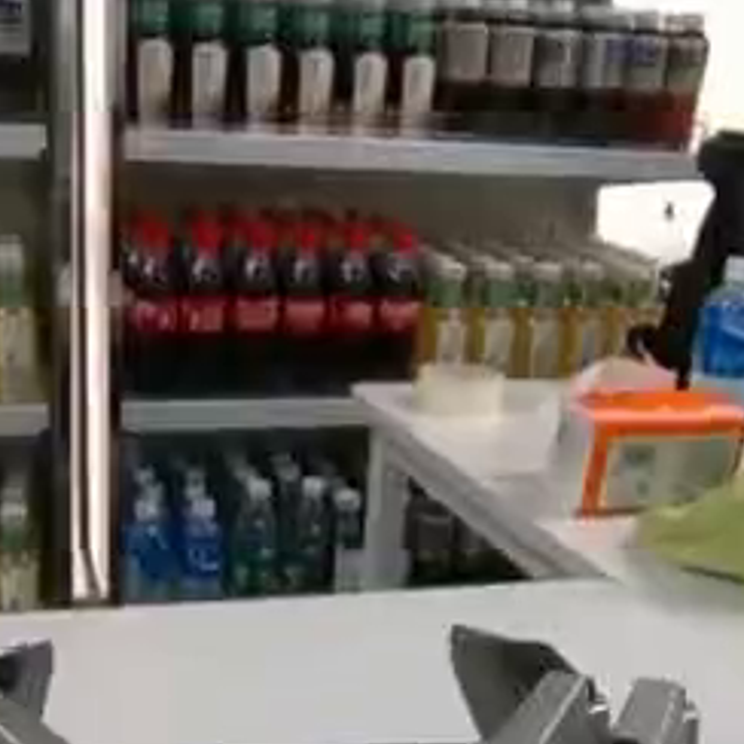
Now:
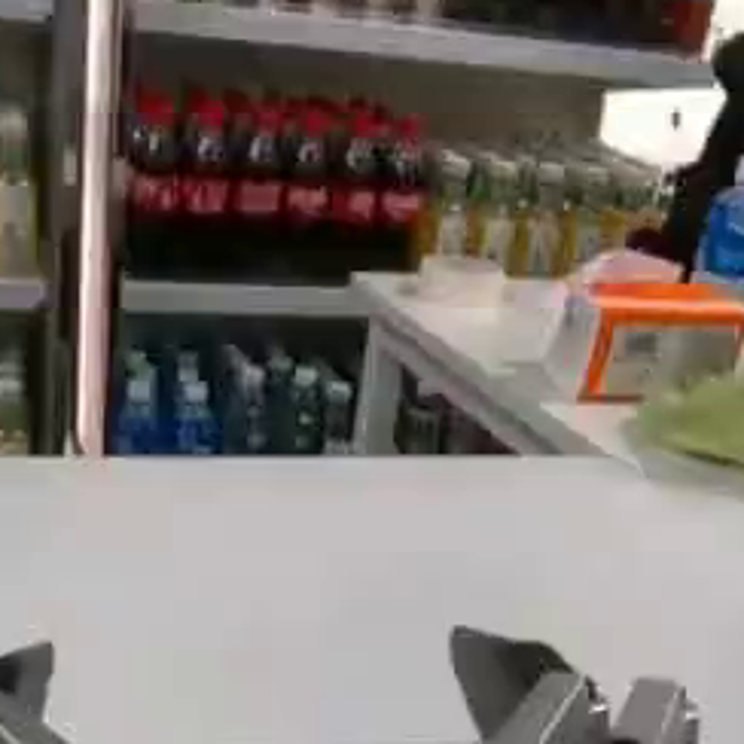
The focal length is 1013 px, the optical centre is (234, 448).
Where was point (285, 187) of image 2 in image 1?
[282, 302]
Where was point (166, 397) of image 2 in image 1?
[174, 514]
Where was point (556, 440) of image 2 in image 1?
[558, 559]
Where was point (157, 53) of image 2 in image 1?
[150, 180]
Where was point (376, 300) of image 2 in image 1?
[377, 412]
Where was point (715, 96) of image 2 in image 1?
[705, 190]
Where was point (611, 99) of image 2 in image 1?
[605, 193]
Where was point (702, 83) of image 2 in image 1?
[692, 178]
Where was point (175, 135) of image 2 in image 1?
[171, 258]
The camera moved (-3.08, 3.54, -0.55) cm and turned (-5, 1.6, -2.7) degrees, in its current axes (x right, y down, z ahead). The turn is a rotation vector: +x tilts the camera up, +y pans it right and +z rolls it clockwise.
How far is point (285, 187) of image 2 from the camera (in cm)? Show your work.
Same point in image 1: (282, 302)
Lens distortion: small
Corrected for the turn = (282, 302) rotated by (5, -1.6, 2.7) degrees = (263, 212)
Shift in y = 212 − 187 = 25 px
Pixels from centre = 212 − 448 = -236 px
Depth = (focal length × move down − pixels from centre × move ahead) ÷ shift = (1013 × 3.54 − (-236) × (-0.55)) ÷ 25 = (3586.02 − 129.8) ÷ 25 = 3456.22 ÷ 25 = 138.2 cm
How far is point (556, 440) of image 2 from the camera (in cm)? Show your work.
Same point in image 1: (558, 559)
Lens distortion: small
Corrected for the turn = (558, 559) rotated by (5, -1.6, 2.7) degrees = (522, 484)
Shift in y = 484 − 440 = 44 px
Pixels from centre = 484 − 448 = 36 px
Depth = (focal length × move down − pixels from centre × move ahead) ÷ shift = (1013 × 3.54 − 36 × (-0.55)) ÷ 44 = (3586.02 − (-19.8)) ÷ 44 = 3605.82 ÷ 44 = 82.0 cm
